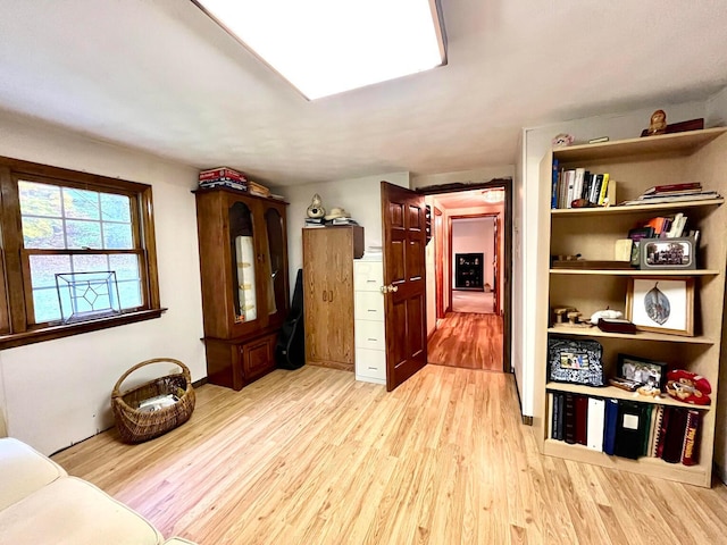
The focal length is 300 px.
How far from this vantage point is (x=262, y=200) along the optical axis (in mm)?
3152

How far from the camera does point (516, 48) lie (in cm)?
121

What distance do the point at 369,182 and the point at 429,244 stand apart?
1684 millimetres

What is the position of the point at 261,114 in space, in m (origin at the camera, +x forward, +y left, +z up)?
(1.73, 0.59, 0.93)

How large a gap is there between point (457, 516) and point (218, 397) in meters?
2.17

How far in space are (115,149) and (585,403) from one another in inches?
145

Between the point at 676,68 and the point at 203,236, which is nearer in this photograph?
the point at 676,68

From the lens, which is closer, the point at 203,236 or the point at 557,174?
the point at 557,174

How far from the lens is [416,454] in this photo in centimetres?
189

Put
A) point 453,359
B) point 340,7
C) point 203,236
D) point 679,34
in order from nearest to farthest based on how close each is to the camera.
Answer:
point 340,7 → point 679,34 → point 203,236 → point 453,359

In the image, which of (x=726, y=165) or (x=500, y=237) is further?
(x=500, y=237)

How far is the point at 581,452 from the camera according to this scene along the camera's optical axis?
1.78 meters

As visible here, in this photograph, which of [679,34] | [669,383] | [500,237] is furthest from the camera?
[500,237]

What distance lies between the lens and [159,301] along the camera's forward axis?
8.37 ft

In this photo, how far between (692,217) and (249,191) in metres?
3.36

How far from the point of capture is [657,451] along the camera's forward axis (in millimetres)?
1660

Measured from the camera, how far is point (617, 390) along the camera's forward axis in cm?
175

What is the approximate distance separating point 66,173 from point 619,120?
11.8ft

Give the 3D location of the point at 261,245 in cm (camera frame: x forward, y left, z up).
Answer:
(313, 108, 28)

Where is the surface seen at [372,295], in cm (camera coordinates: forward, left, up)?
(299, -9, -24)

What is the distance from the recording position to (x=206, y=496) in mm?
1590

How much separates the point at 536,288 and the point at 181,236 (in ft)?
9.89

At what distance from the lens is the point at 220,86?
1436 millimetres
